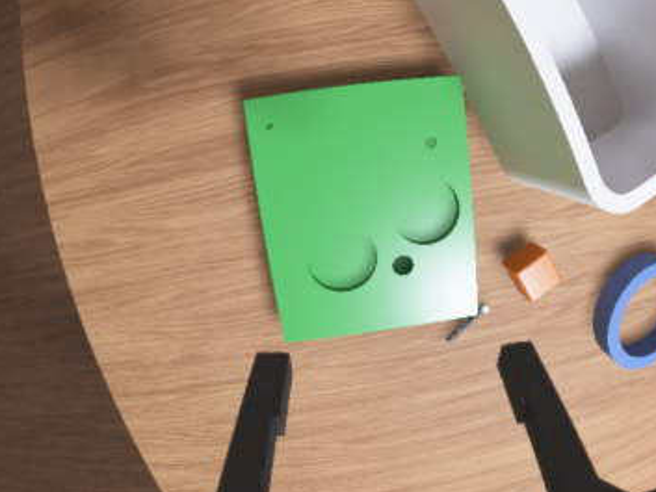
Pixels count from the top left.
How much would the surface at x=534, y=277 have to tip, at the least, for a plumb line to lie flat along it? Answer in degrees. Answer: 89
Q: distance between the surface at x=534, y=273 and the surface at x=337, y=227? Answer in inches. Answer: 5
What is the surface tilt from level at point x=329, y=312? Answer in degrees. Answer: 0
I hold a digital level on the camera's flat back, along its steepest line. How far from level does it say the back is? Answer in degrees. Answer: 15
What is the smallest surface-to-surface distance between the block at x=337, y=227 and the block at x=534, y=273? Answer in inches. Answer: 1
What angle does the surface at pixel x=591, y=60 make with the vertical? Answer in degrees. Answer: 89
